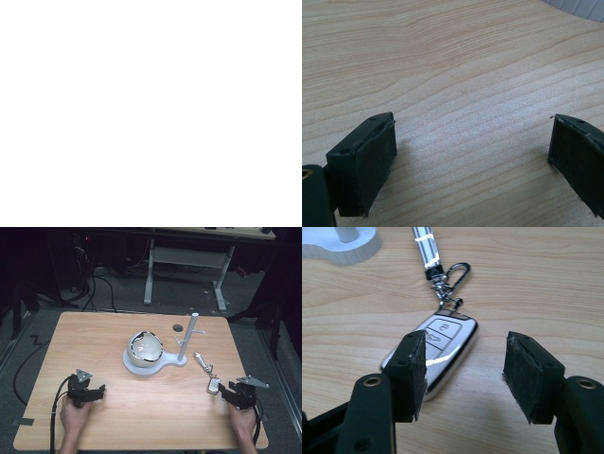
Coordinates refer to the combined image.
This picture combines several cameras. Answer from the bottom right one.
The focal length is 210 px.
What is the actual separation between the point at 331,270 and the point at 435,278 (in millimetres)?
113

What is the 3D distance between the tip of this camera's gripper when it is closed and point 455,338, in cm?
2.5

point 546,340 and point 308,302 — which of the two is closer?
point 546,340

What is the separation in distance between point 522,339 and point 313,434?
0.283ft

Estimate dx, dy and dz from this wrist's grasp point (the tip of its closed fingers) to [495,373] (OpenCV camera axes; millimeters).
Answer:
(21, 16, 25)

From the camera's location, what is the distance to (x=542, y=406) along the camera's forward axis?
0.076 m

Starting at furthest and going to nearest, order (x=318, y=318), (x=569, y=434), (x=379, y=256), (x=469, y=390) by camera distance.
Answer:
(x=379, y=256)
(x=318, y=318)
(x=469, y=390)
(x=569, y=434)

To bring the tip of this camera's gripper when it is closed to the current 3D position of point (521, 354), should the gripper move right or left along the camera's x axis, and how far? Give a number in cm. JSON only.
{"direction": "right", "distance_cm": 2.3}

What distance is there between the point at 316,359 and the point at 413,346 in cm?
10.7

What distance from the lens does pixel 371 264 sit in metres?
0.206

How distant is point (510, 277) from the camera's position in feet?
0.611

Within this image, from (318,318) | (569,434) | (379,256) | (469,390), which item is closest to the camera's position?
(569,434)

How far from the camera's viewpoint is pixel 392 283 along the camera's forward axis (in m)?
0.189

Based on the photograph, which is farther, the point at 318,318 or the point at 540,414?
the point at 318,318

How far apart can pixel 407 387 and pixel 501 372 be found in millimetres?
81

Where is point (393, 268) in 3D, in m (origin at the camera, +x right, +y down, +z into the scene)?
(-0.058, -0.071, 0.201)

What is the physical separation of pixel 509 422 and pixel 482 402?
1.9cm

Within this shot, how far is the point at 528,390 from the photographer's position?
0.081 m

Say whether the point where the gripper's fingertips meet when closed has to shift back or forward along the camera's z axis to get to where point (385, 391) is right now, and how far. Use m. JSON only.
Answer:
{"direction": "back", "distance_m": 0.049}

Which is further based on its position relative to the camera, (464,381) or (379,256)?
(379,256)

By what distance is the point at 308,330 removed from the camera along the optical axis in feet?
0.539

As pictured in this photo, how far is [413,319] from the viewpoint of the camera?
166mm

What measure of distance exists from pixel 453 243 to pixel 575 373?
16.9cm

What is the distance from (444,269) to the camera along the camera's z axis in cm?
19.6

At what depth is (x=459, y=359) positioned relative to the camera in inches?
5.29

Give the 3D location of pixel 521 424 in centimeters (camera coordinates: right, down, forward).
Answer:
(4.0, 4.9, 12.0)

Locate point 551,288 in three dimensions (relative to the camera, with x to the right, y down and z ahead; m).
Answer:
(0.085, -0.045, 0.177)
